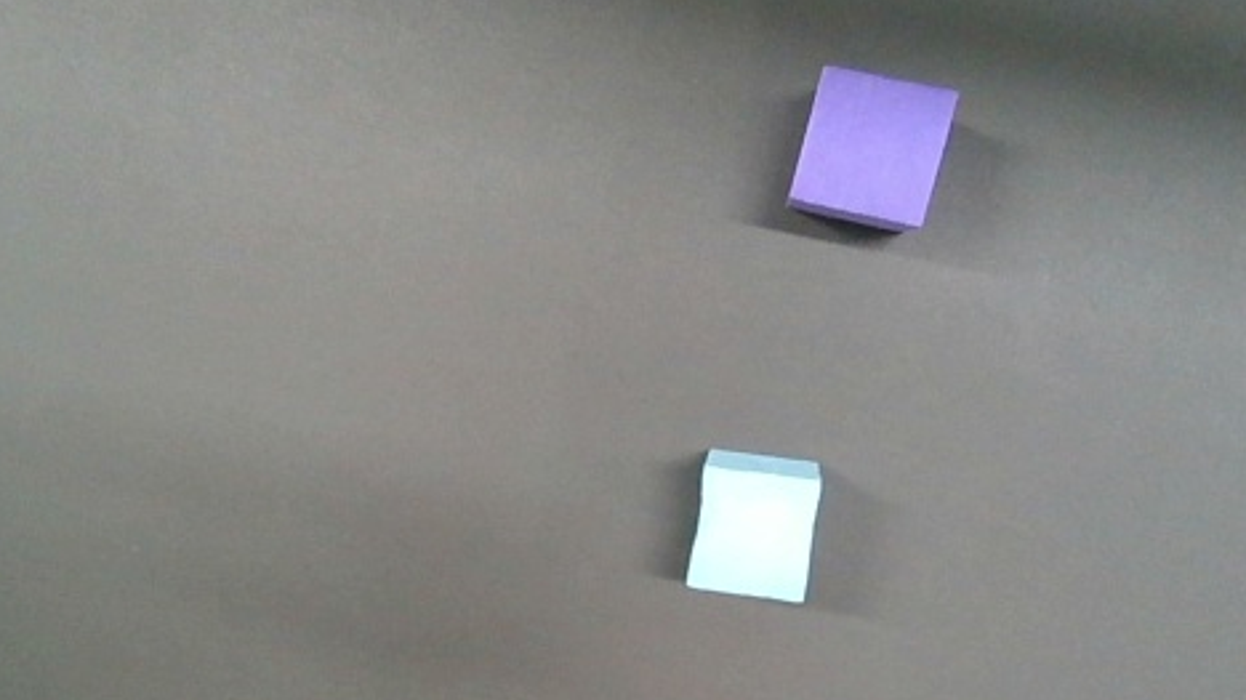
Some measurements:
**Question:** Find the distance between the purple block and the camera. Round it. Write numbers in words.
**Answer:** forty-six centimetres

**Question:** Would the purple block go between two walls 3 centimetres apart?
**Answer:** no

